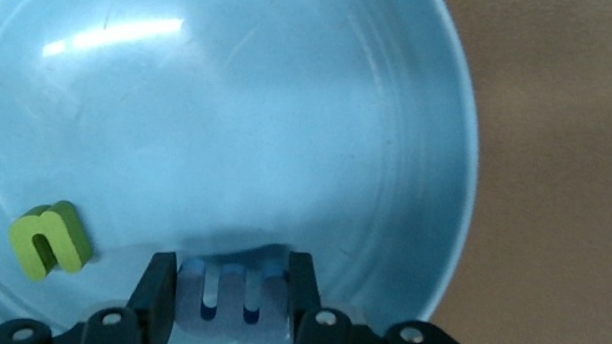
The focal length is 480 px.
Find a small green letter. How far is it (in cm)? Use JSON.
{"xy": [47, 237], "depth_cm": 16.1}
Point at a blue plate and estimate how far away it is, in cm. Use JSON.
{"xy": [150, 19], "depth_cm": 15.1}
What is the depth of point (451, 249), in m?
0.135
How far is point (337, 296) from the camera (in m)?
0.159
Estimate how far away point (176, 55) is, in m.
0.153
